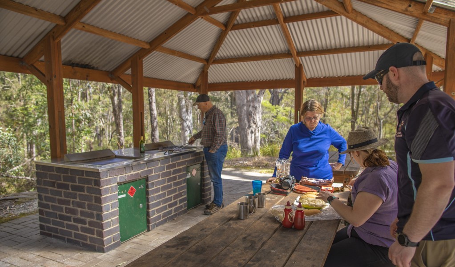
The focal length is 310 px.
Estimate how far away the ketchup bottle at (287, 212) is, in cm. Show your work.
Opposite edges: (289, 201), (285, 227)
True size ≈ 19.9 cm
Size in pixels = √((289 − 285)² + (227 − 201)²) = 26 px
Distance from the camera = focal length × true size / size in pixels = 310 × 19.9 / 26 = 237.3 cm
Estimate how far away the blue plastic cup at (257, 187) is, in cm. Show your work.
Opposite edges: (255, 179), (255, 194)
True size ≈ 15.0 cm
Size in pixels = 194 − 179 = 15 px
Distance from the camera = focal length × true size / size in pixels = 310 × 15.0 / 15 = 310.0 cm
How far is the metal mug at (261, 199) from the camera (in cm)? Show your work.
Opposite edges: (260, 192), (260, 207)
True size ≈ 14.0 cm
Size in pixels = 207 − 192 = 15 px
Distance from the camera = focal length × true size / size in pixels = 310 × 14.0 / 15 = 289.3 cm
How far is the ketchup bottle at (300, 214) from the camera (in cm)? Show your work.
Opposite edges: (299, 202), (299, 230)
True size ≈ 20.2 cm
Size in pixels = 230 − 202 = 28 px
Distance from the camera = focal length × true size / size in pixels = 310 × 20.2 / 28 = 223.6 cm
